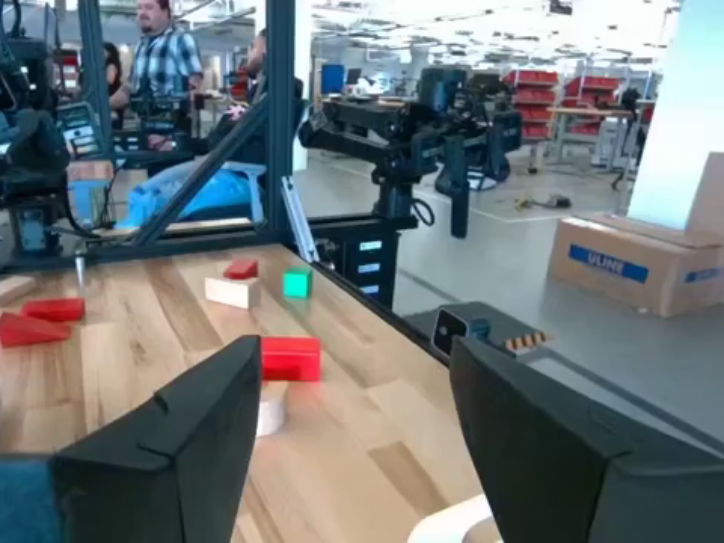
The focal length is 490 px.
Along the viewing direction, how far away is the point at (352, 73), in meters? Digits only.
3.64

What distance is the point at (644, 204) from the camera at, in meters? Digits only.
2.83

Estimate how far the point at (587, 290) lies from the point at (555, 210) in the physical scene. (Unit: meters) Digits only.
1.33

